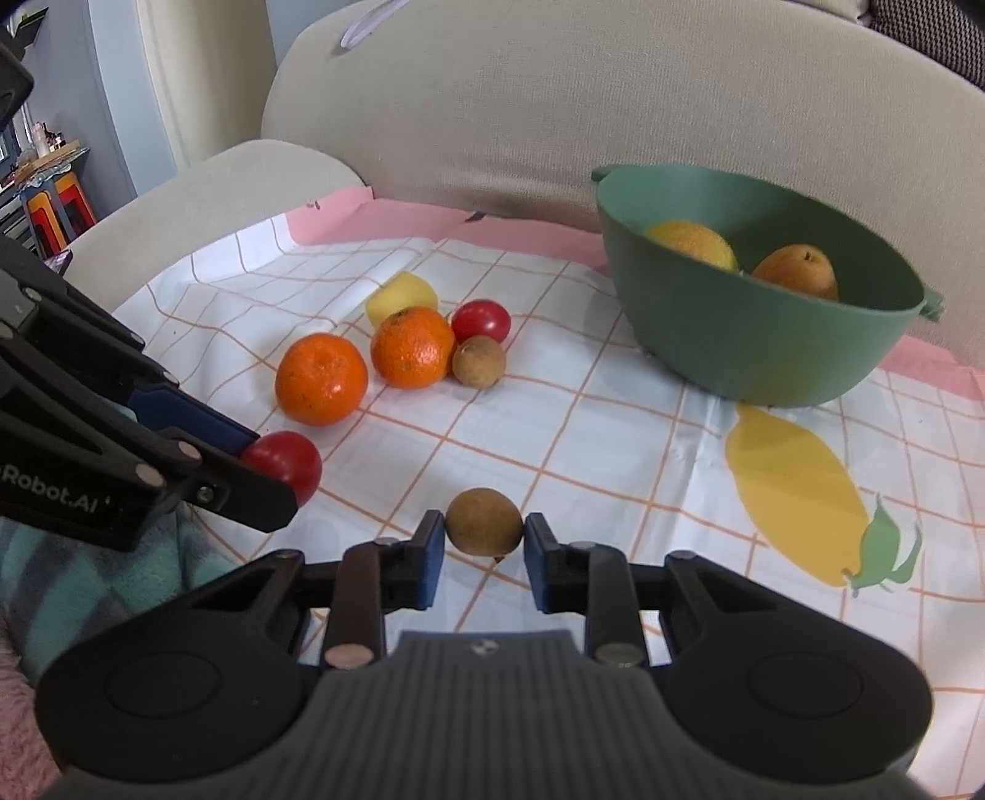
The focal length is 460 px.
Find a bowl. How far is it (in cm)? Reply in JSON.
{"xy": [739, 351], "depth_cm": 17.3}
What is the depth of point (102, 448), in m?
0.069
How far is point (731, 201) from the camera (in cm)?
26.9
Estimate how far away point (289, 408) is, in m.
0.207
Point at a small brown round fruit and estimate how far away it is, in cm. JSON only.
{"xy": [484, 520], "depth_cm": 14.0}
